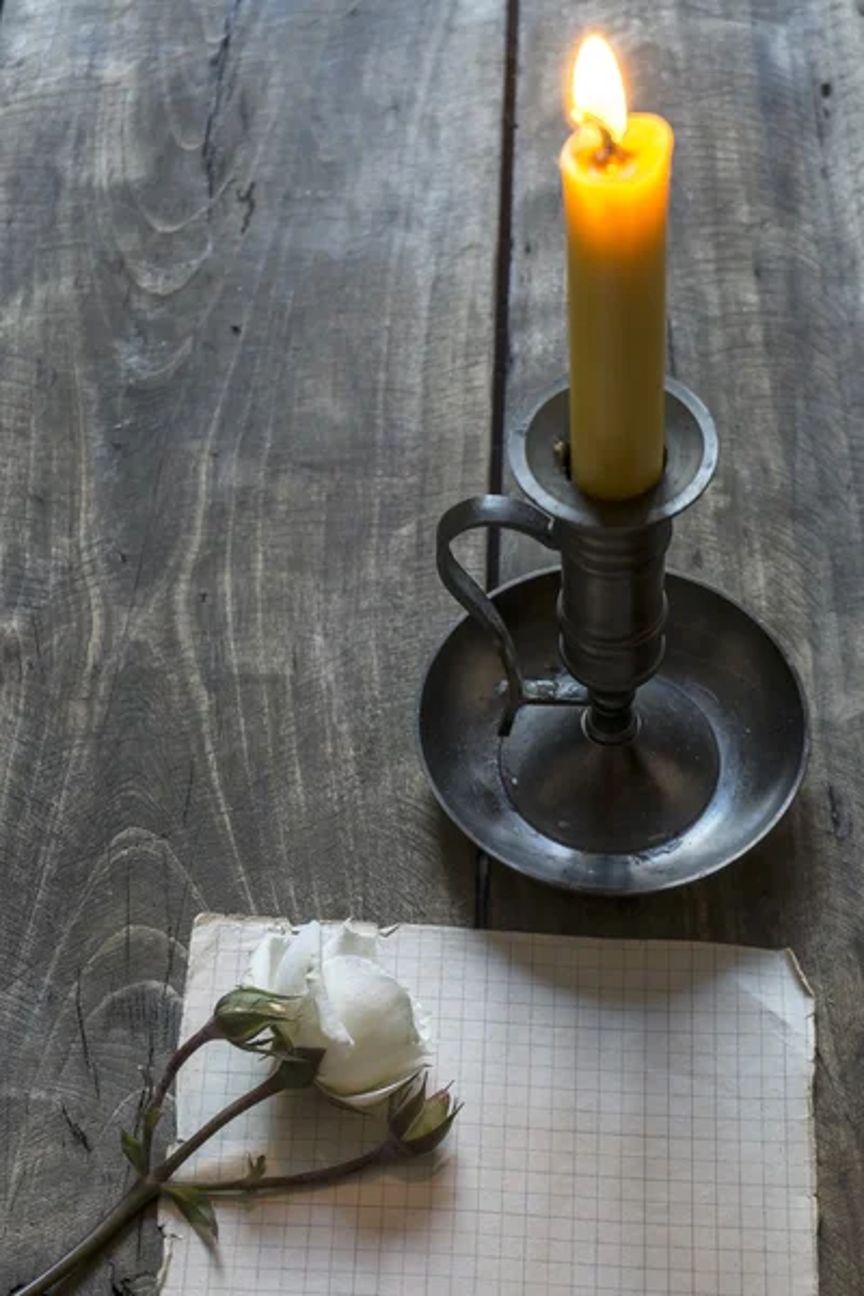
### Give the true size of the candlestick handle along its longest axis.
0.061 meters

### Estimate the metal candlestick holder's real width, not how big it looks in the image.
0.119 meters

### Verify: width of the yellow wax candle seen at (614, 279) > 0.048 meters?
no

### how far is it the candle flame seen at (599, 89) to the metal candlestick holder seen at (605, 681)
0.196 meters

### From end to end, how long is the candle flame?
0.028 meters

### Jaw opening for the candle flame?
0.013 meters

